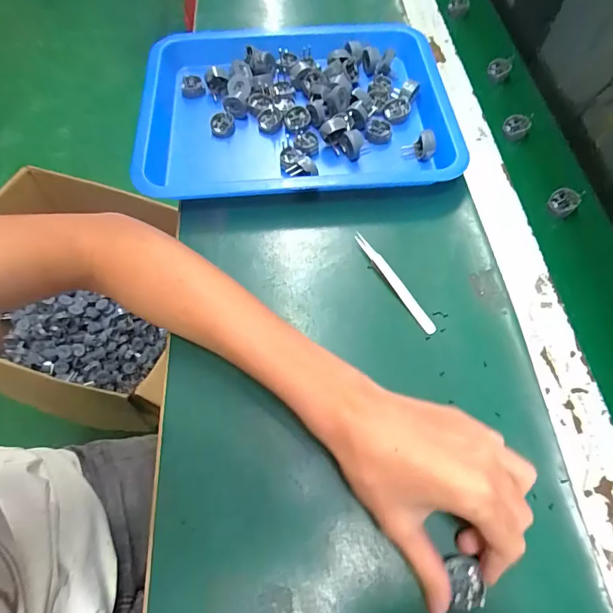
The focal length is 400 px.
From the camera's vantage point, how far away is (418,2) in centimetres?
59.6

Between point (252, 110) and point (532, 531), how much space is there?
0.476 m

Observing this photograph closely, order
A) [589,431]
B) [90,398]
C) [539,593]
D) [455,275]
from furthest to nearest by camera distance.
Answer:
[90,398] → [455,275] → [589,431] → [539,593]

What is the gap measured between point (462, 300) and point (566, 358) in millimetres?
94

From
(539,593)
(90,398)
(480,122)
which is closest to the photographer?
(539,593)

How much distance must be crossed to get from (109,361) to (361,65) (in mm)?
761

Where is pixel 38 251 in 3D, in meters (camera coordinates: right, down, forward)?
(-0.191, -0.039, 0.285)

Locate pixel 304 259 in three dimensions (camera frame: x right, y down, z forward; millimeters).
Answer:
(-2, -44, 375)

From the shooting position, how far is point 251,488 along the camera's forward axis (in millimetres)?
287

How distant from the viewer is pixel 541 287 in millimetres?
361

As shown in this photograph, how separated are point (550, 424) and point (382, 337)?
141 mm

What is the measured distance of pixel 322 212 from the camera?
40.7cm

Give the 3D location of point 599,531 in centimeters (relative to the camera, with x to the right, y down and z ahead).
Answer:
(19.8, 15.3, 27.2)

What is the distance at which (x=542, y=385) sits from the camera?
32.0cm

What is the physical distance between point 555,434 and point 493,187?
25.0 cm

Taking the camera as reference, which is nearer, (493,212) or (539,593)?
(539,593)

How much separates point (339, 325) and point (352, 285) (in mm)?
42

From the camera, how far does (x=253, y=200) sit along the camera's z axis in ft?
1.356

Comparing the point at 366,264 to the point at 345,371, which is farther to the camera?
the point at 366,264

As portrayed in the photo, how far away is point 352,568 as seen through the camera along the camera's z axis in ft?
0.864

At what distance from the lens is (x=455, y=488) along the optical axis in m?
0.216

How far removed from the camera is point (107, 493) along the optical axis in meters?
0.464

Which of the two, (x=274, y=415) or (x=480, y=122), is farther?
(x=480, y=122)
